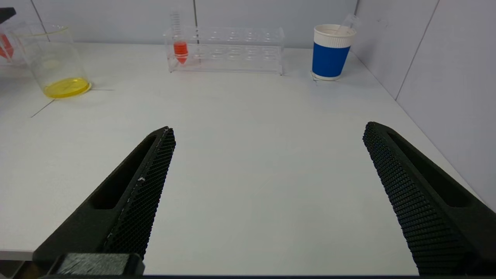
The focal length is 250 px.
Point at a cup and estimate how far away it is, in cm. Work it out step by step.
Position in the image: (331, 43)
Edge pixels: (332, 80), (335, 24)
Span in the image = √((335 - 332)² + (80 - 24)²) = 56 px
True span ≈ 10.9 cm
Depth = focal length · true span / span in the image = 250 · 10.9 / 56 = 48.7 cm
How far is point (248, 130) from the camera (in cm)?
36.8
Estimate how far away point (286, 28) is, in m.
0.647
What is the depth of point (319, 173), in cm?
30.3
